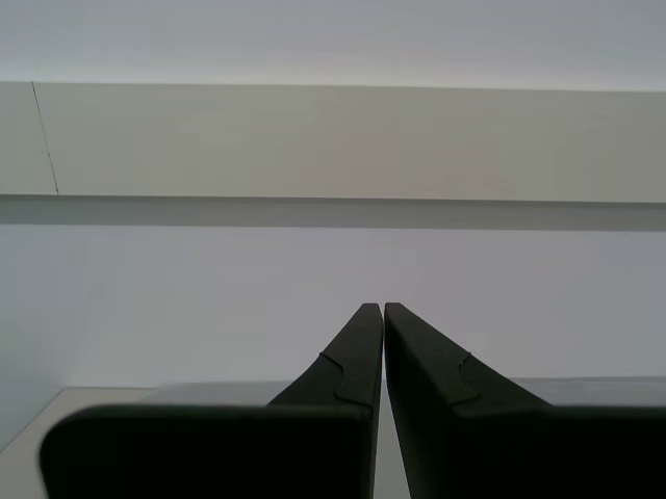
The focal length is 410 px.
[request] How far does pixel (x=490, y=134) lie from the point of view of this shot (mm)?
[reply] 444 millimeters.
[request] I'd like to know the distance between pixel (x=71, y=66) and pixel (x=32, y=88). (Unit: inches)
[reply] 2.0 inches.
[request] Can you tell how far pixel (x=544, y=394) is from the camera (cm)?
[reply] 58.0 centimeters.
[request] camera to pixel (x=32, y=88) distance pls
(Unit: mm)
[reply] 418 millimeters.
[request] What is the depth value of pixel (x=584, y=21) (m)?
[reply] 0.438 meters.
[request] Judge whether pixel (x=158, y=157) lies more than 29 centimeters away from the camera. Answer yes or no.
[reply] Yes.
